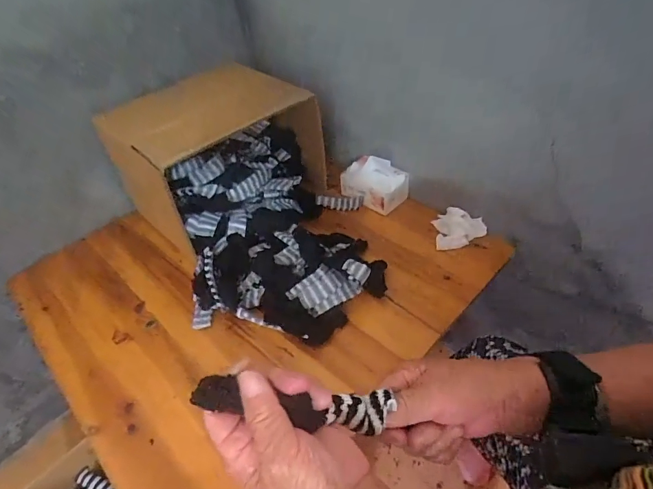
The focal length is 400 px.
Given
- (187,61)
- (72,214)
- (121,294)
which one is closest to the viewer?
(121,294)

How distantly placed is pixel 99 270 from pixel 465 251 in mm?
735

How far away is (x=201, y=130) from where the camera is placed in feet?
3.03

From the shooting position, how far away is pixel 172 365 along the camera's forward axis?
2.145 ft

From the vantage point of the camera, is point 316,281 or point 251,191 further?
point 251,191

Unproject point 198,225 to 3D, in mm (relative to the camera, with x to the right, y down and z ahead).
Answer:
(-238, -35, 745)

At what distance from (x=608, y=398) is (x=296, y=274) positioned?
495mm

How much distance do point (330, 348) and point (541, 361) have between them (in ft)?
1.28

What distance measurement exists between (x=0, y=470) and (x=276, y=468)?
1.13 metres

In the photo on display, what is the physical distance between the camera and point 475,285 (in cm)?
70.9

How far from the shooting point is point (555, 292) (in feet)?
2.42

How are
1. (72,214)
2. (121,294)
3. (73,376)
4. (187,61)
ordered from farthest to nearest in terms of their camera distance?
1. (187,61)
2. (72,214)
3. (121,294)
4. (73,376)

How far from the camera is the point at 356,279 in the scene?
0.68 metres

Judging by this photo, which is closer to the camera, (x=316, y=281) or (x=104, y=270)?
(x=316, y=281)

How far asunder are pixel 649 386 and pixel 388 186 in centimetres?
61.0

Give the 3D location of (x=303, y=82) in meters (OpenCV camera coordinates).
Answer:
(-0.062, -0.434, 1.071)

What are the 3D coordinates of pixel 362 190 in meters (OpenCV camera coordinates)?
(0.079, -0.119, 0.878)

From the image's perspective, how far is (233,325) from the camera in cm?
70.7

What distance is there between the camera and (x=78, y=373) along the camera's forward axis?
648 millimetres

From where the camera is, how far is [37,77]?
2.365 ft

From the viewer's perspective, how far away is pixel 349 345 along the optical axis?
2.178 feet

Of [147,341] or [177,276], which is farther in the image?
[177,276]

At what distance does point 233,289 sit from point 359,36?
1.861 feet
